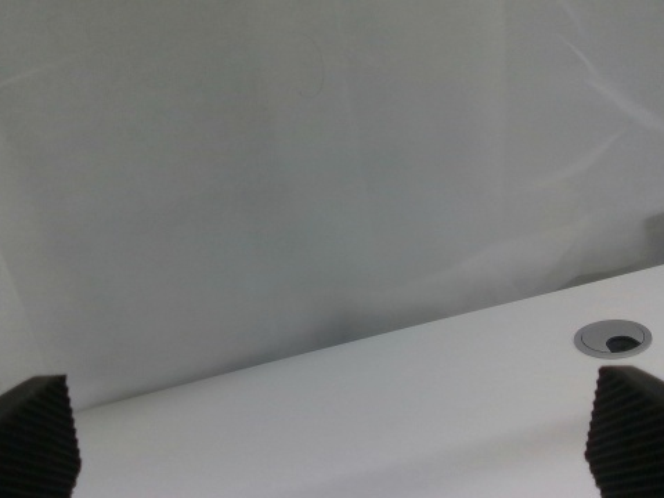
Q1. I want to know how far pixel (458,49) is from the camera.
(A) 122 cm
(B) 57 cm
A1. (B) 57 cm

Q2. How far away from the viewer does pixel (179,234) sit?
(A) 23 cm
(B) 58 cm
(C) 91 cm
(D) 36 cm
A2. (B) 58 cm

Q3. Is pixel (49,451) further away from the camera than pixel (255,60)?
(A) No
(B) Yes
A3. (A) No

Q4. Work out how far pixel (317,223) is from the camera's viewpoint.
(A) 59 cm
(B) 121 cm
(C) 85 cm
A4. (A) 59 cm

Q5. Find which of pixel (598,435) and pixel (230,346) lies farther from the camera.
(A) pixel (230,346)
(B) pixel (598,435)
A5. (A) pixel (230,346)

